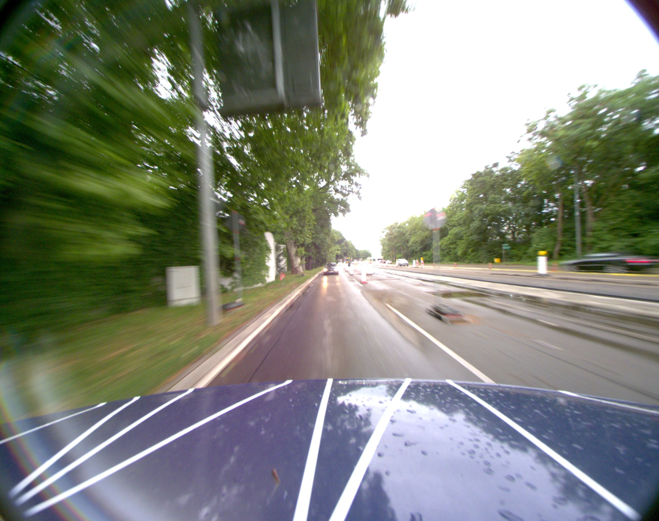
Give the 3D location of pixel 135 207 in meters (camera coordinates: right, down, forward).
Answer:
(-2.33, -0.66, 2.77)

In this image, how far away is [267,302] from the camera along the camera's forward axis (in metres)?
8.57

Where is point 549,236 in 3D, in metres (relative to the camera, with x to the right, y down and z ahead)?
(25.60, -3.06, 27.12)

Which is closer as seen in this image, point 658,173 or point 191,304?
point 191,304

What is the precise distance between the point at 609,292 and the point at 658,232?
16357mm

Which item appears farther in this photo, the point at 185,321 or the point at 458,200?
the point at 458,200

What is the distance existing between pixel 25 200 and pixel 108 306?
3.93 metres

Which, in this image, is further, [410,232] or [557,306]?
[410,232]

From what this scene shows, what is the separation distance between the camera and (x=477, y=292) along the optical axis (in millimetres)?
10529

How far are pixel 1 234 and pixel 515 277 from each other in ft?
67.6

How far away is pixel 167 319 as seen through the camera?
260 inches

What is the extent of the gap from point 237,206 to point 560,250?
35.2 m

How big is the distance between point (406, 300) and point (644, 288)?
8897 millimetres

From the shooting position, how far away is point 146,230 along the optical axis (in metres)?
7.34

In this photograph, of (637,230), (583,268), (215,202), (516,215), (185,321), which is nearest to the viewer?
(215,202)

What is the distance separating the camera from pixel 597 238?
21303 mm

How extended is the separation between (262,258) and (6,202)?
38.6ft

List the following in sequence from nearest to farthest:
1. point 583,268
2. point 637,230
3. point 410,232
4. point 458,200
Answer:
point 583,268, point 637,230, point 458,200, point 410,232

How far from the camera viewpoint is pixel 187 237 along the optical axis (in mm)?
8272

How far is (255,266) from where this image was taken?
14389 mm

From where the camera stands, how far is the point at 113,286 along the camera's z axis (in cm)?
659

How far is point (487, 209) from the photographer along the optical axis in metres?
33.0

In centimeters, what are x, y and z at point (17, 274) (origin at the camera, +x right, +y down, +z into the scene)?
(-489, 18, 362)
